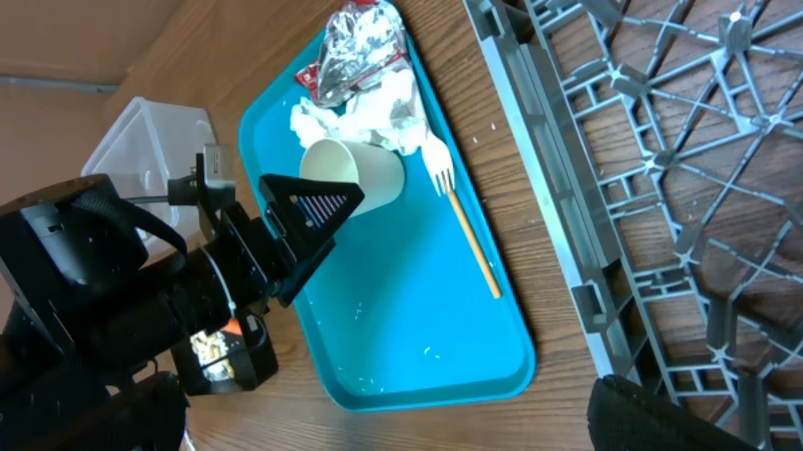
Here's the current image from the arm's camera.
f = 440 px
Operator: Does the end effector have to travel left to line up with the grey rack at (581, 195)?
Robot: No
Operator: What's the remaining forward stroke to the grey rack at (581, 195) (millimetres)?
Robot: 200 millimetres
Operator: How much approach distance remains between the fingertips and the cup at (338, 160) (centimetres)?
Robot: 32.4 centimetres
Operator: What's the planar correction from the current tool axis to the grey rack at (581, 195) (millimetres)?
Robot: Right: 128 millimetres, then down: 21 millimetres
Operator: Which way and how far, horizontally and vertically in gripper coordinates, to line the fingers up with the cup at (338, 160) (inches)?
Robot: Left: 1.8 inches, then down: 1.2 inches
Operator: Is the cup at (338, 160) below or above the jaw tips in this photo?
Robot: Above
